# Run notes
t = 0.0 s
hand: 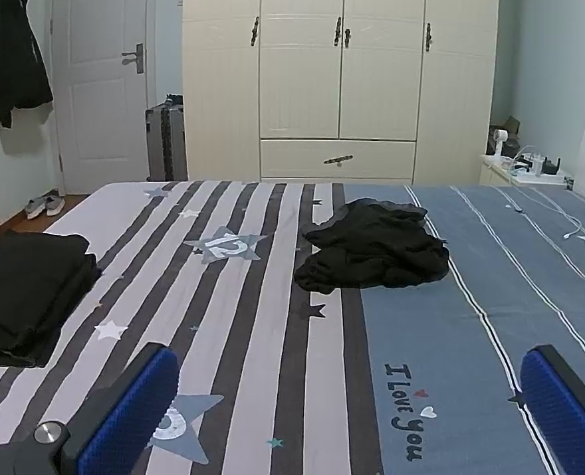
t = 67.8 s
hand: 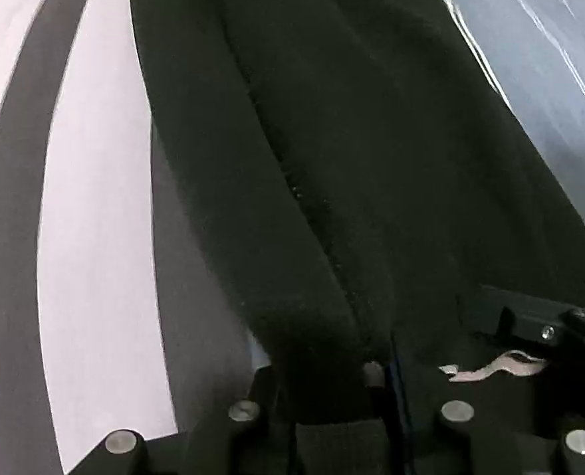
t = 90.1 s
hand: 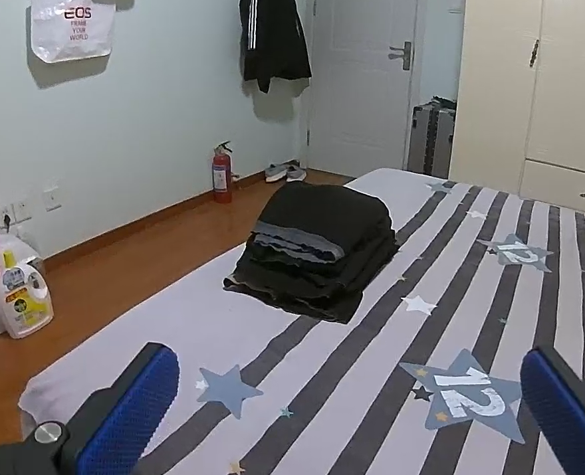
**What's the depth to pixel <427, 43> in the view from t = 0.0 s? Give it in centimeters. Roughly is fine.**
173 cm

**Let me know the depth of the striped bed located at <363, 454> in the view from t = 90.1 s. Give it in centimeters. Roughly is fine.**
46 cm

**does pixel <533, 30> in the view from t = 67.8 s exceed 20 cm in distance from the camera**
yes

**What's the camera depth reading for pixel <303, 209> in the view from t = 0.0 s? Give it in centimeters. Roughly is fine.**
123 cm

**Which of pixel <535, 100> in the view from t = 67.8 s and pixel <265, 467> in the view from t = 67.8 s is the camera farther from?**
pixel <535, 100> in the view from t = 67.8 s

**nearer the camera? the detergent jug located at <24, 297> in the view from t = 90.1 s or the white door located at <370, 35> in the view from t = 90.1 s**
the detergent jug

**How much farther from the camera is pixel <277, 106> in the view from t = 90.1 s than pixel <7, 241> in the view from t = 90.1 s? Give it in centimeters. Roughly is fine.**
149 cm

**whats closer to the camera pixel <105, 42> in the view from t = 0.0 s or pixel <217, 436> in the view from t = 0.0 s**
pixel <217, 436> in the view from t = 0.0 s

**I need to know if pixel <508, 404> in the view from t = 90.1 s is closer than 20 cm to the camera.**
no

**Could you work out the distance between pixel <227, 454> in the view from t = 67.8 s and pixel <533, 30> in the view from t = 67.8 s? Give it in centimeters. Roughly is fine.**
54 cm

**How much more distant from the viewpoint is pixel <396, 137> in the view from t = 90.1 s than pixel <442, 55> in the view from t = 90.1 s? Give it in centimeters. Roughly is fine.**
37 cm

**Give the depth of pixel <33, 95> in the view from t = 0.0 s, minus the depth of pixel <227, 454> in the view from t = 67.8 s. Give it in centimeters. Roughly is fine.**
211 cm

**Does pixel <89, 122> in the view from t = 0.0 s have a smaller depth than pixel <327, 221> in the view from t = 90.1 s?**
no

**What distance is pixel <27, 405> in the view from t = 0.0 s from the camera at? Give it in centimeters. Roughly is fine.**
53 cm

